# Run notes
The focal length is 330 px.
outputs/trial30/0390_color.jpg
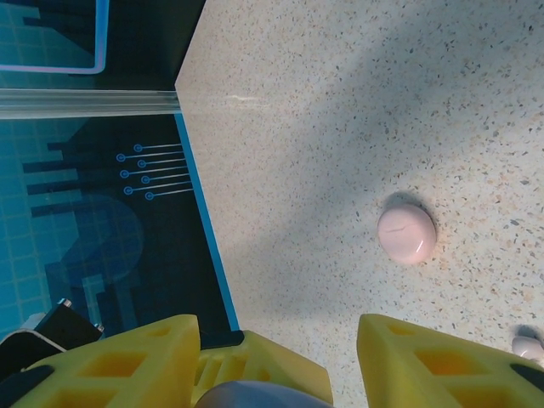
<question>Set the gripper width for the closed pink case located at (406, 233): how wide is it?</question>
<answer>46 millimetres</answer>
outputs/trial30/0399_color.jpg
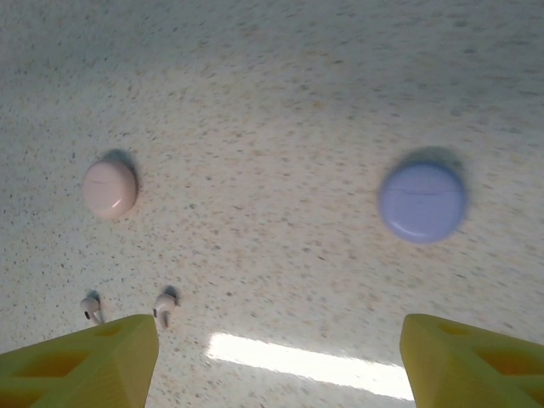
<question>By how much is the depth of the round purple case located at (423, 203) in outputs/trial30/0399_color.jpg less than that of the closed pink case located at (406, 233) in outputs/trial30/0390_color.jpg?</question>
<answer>70 millimetres</answer>
